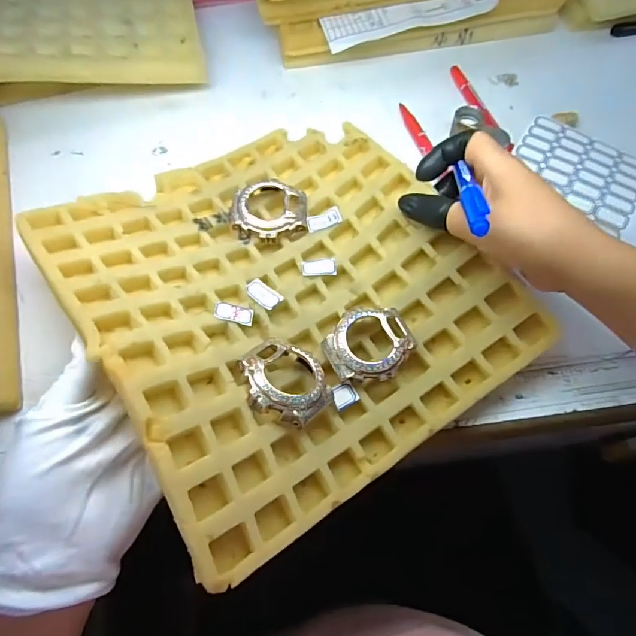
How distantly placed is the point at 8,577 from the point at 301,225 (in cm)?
25.7

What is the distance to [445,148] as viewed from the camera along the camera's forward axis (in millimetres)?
307

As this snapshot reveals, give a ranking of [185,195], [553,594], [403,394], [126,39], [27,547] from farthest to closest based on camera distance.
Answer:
[553,594] → [126,39] → [185,195] → [403,394] → [27,547]

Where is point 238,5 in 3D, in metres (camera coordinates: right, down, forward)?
(-0.077, -0.301, 0.448)

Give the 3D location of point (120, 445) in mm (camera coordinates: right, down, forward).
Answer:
(-108, 69, 247)

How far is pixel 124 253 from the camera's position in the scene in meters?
0.295

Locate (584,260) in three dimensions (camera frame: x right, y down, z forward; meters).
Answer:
(0.143, -0.031, 0.249)

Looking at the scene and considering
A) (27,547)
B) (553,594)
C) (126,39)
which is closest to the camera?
(27,547)

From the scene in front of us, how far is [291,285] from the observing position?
31.8 centimetres

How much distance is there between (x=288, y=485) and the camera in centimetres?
24.0

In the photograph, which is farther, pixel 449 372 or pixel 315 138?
pixel 315 138

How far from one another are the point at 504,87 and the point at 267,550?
424 millimetres

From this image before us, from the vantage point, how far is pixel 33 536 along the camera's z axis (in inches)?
8.14

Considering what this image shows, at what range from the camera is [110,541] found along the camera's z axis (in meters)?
0.228

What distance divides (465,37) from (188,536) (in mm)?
470

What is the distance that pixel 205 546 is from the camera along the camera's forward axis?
20.9cm

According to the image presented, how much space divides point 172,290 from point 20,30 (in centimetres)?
27.3

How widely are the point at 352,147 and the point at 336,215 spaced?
6.5cm

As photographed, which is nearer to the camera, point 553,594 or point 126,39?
point 126,39

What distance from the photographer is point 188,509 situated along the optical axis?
21.2 centimetres

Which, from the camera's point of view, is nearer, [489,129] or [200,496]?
[200,496]

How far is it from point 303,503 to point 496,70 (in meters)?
0.411

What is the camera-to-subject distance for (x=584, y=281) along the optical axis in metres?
0.254
